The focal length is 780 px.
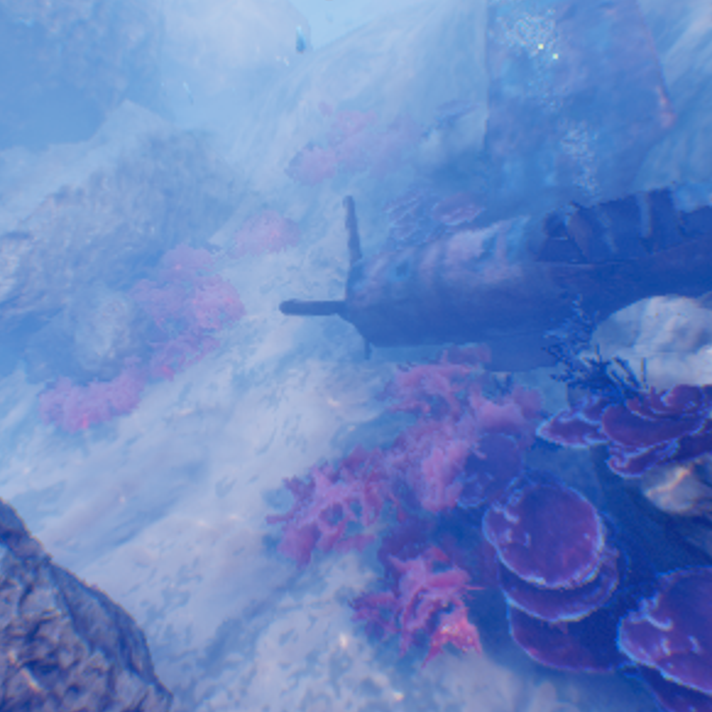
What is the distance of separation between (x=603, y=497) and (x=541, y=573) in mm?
1677

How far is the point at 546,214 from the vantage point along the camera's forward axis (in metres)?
9.17

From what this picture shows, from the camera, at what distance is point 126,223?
1537 cm

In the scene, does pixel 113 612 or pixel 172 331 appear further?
pixel 172 331

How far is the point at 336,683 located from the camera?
7790mm

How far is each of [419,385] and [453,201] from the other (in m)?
3.22

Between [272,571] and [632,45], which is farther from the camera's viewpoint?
[632,45]

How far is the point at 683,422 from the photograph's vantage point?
6647mm

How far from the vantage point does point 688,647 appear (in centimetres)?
649

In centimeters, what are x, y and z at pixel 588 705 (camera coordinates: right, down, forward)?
(191, 292, 722)

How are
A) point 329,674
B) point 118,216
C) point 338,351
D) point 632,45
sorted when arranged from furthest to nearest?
point 118,216, point 338,351, point 632,45, point 329,674

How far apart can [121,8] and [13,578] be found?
16.7 metres

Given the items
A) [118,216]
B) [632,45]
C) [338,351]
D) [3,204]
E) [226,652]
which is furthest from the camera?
[118,216]

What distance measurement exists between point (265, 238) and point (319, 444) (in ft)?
22.2

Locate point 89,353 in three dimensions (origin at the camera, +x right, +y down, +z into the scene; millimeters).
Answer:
(-4827, -73, 13609)

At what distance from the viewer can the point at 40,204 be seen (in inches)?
548

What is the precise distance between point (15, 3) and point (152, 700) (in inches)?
509

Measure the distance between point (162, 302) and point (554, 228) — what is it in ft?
29.0

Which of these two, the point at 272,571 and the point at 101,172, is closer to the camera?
the point at 272,571

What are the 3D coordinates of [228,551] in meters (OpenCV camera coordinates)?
(-1.64, 2.40, 9.87)

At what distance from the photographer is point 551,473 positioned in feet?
29.2

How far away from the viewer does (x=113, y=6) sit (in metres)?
17.4

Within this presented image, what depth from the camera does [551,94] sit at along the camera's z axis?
37.4 feet
